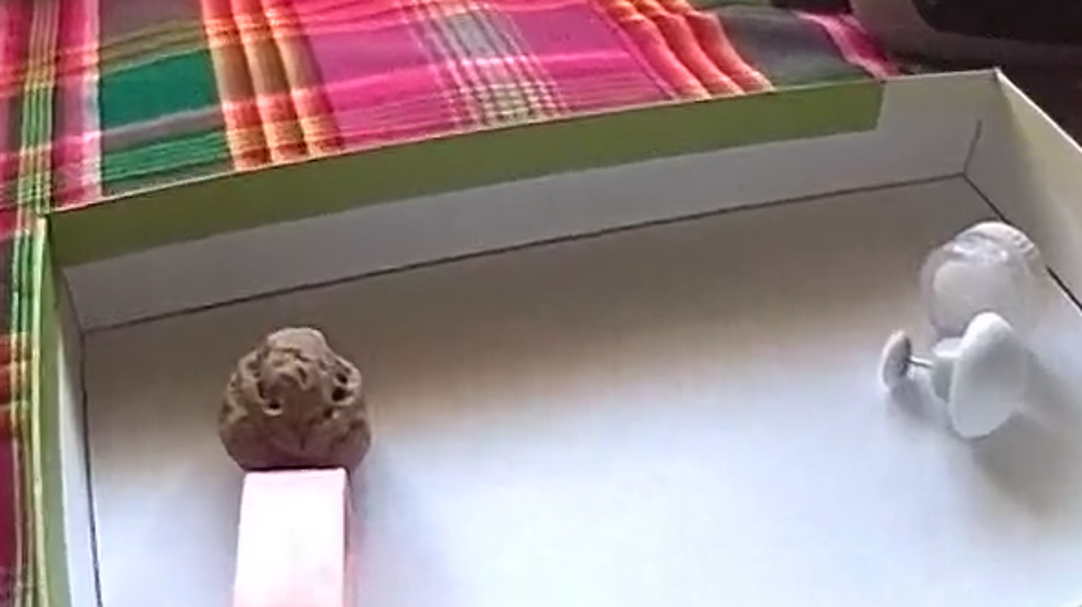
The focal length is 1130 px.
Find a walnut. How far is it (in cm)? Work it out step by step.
Location: (292, 408)
Edge pixels: (223, 402), (364, 396)
Span in the image = √((364 - 223)² + (402 - 396)²) = 141 px
Physical span ≈ 2.6 cm
Distance = focal length · physical span / span in the image = 1130 · 2.6 / 141 = 20.8 cm
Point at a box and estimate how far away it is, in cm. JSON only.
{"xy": [618, 332], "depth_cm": 24.8}
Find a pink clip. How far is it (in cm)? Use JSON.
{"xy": [292, 516], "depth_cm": 18.3}
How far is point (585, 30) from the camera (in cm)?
34.9
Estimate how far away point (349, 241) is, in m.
0.248
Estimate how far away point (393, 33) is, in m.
0.338
